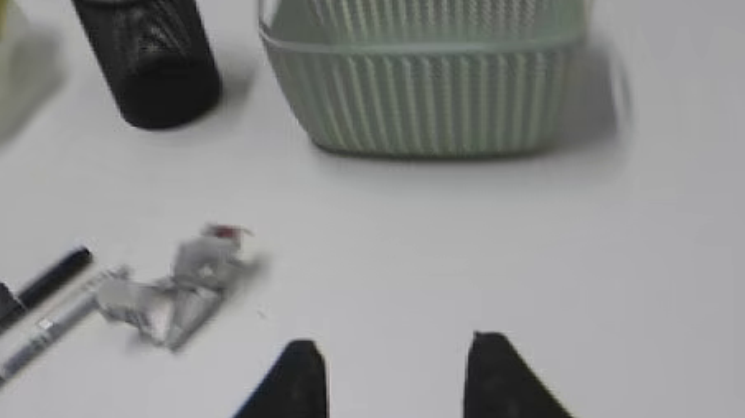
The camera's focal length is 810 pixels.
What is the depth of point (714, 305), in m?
0.43
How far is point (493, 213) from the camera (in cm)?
49.1
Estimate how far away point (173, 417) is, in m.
0.42
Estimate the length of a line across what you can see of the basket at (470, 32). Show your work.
Real size ≈ 18.5 cm
Edge pixels: (264, 40), (581, 40)
Size in the image = 581 - 264 = 317 px
